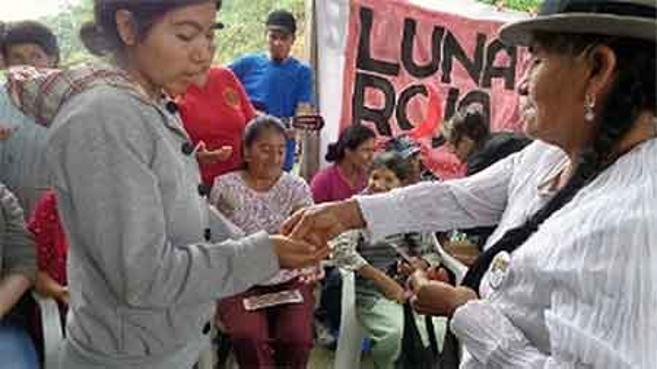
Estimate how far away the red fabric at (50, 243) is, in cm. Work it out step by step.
Endpoints: (43, 193), (64, 285)
Physical size: about 29.9 cm
Apparent size = sqrt((64 - 43)^2 + (285 - 193)^2) = 94 px
Focal length: about 680 px
Depth = focal length * physical size / apparent size = 680 * 29.9 / 94 = 216.3 cm
